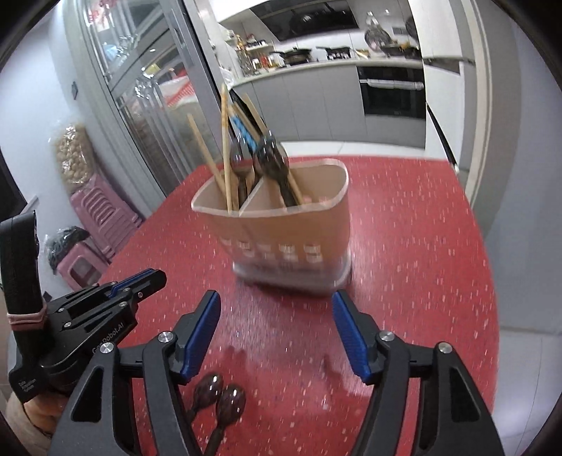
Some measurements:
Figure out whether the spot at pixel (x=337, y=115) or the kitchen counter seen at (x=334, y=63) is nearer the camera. the kitchen counter seen at (x=334, y=63)
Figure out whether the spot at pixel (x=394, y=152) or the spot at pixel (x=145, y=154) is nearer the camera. the spot at pixel (x=145, y=154)
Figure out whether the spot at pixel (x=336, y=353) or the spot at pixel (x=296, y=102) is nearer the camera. the spot at pixel (x=336, y=353)
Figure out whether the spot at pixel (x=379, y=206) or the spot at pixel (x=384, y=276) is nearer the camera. the spot at pixel (x=384, y=276)
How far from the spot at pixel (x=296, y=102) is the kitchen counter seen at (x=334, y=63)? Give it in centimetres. roughly 54.8 cm
